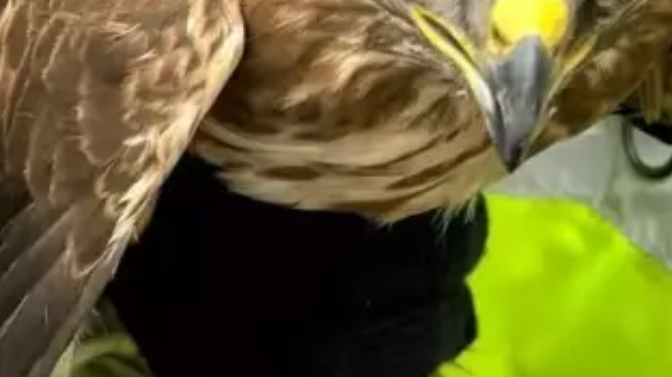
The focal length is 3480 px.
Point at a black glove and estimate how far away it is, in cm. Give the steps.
Pixel: (294, 304)
Endpoints: (108, 296), (474, 317)
Size in pixels = sqrt((474 - 108)^2 + (317 - 296)^2) = 367 px
Actual size: about 10.2 cm
Depth = focal length * actual size / size in pixels = 3480 * 10.2 / 367 = 96.7 cm
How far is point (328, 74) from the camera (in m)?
0.993
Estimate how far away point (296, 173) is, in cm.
98.5
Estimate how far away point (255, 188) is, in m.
0.991
